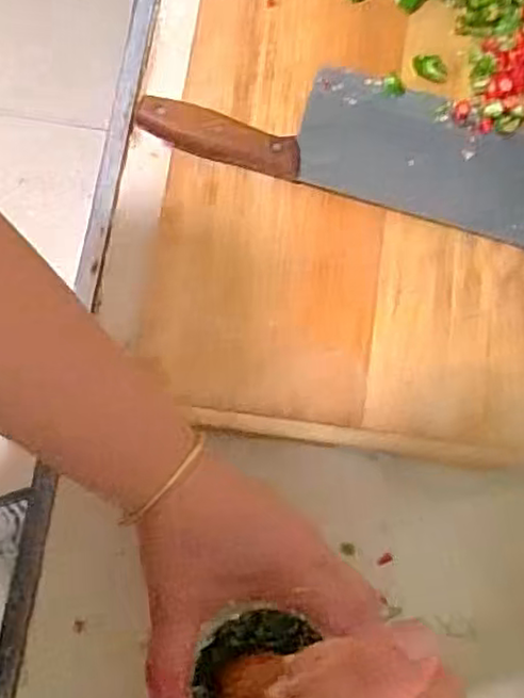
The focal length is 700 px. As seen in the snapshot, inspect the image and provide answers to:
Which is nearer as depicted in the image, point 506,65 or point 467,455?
point 467,455

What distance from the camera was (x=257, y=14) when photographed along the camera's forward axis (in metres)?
0.541

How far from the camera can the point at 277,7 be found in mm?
540

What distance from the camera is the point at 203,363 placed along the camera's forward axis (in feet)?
1.562

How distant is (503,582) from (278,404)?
0.647ft

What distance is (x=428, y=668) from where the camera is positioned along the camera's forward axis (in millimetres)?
235

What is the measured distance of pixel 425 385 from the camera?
479 millimetres

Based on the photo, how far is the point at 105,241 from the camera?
519 mm

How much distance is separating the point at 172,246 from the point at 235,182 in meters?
0.065

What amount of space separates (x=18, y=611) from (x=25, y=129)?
43.94 inches

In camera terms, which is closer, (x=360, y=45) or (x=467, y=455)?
(x=467, y=455)

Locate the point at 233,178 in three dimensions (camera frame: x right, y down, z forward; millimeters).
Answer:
(-21, -123, 500)

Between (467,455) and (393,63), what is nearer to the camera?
(467,455)

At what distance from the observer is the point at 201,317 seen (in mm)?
484

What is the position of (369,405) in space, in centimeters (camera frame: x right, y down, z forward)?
(7.2, 3.7, 47.4)

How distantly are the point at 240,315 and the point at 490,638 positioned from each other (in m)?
0.275

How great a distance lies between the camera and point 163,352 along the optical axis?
1.560ft

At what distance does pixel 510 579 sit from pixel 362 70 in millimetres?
381

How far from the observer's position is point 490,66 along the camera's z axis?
535 mm

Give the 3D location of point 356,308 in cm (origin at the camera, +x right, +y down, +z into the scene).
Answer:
(6.6, -2.9, 49.3)

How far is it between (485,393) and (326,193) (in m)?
0.178
